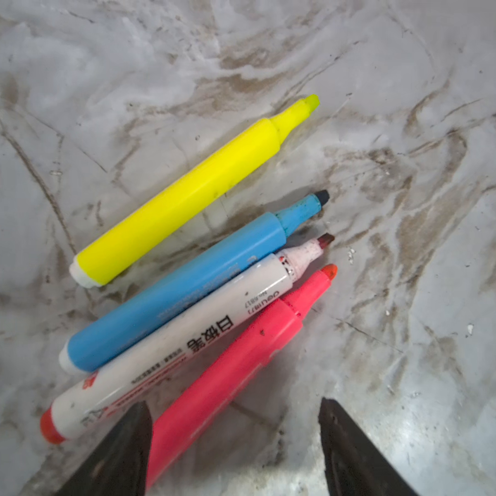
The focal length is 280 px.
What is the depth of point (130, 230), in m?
0.11
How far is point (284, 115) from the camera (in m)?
0.12
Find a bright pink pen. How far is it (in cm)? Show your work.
Location: (202, 401)
Edges: (220, 356), (247, 382)
Size in pixels = sqrt((247 - 220)^2 + (382 - 356)^2) = 37 px
Physical size: about 1.4 cm
Depth = focal length * physical size / size in pixels = 280 * 1.4 / 37 = 10.6 cm
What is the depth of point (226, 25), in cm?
13.3
